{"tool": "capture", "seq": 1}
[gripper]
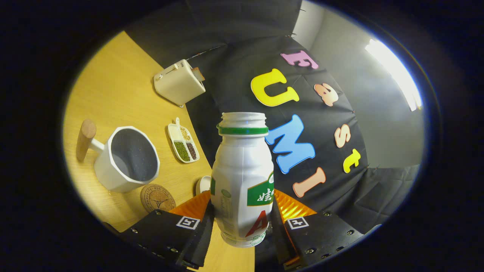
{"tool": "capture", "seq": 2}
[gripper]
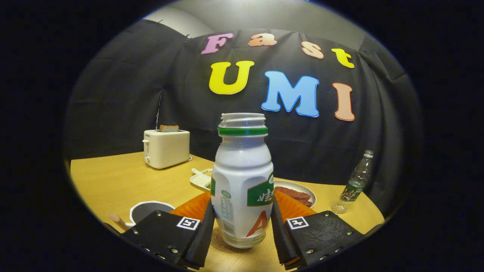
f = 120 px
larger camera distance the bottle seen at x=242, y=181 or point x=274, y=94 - point x=274, y=94
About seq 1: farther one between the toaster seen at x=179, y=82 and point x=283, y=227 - the toaster seen at x=179, y=82
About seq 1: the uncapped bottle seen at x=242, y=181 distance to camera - 8.3 cm
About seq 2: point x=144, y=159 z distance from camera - 47.1 cm
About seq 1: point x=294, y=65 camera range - 78.6 cm
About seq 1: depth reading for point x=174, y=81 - 36.9 cm
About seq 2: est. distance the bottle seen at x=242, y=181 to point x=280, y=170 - 63.5 cm
